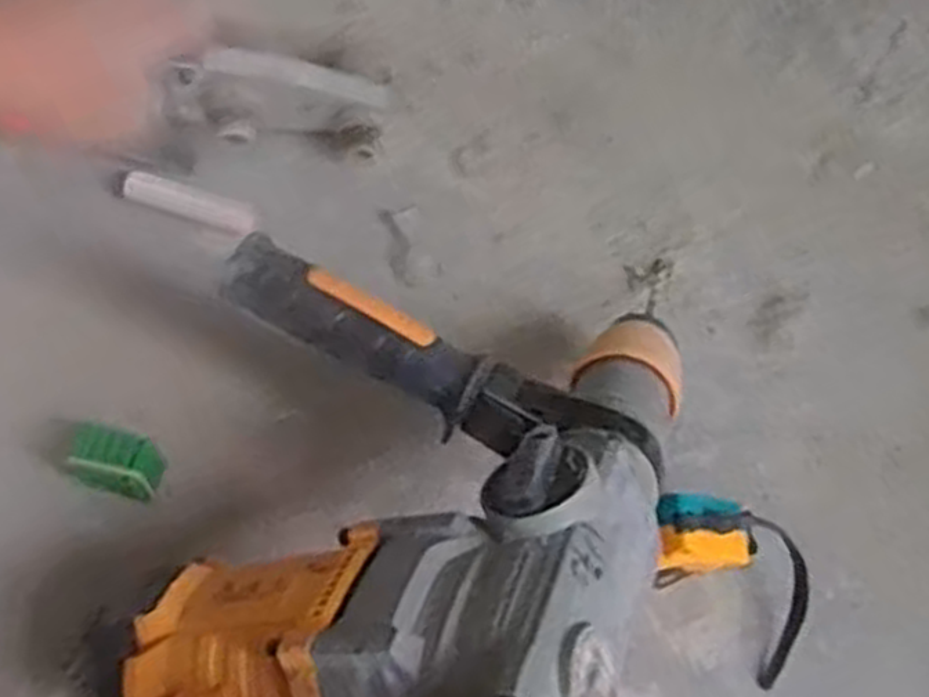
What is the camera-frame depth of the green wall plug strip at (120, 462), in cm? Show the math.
Opposite edges: (65, 448), (164, 474)
Actual span parallel to the image plane ~ 5.7 cm
Apparent span = sqrt((164 - 65)**2 + (474 - 448)**2) = 102 px
Focal length ~ 1070 px
Depth = focal length * actual span / apparent span = 1070 * 5.7 / 102 = 59.8 cm
